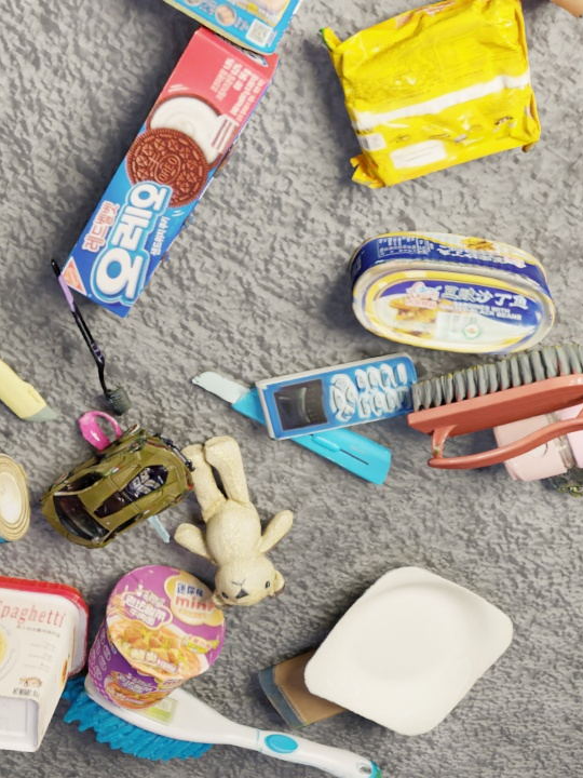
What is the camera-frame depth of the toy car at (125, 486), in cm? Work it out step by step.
Edges: (59, 533), (178, 449)
Real size across the view ≈ 11.9 cm
Apparent size = sqrt((178 - 59)^2 + (533 - 449)^2) = 146 px
Focal length ≈ 990 px
Distance = focal length * real size / apparent size = 990 * 11.9 / 146 = 80.7 cm
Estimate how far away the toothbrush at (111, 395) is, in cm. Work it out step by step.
Edges: (51, 263), (126, 413)
Real size across the view ≈ 12.4 cm
Apparent size = sqrt((126 - 51)^2 + (413 - 263)^2) = 168 px
Distance = focal length * real size / apparent size = 990 * 12.4 / 168 = 73.1 cm
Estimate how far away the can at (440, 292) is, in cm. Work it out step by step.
Edges: (350, 280), (554, 306)
Real size across the view ≈ 14.9 cm
Apparent size = sqrt((554 - 350)^2 + (306 - 280)^2) = 206 px
Distance = focal length * real size / apparent size = 990 * 14.9 / 206 = 71.6 cm
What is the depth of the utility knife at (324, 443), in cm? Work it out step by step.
Edges: (198, 374), (389, 471)
Real size across the view ≈ 17.5 cm
Apparent size = sqrt((389 - 198)^2 + (471 - 374)^2) = 214 px
Distance = focal length * real size / apparent size = 990 * 17.5 / 214 = 81.0 cm
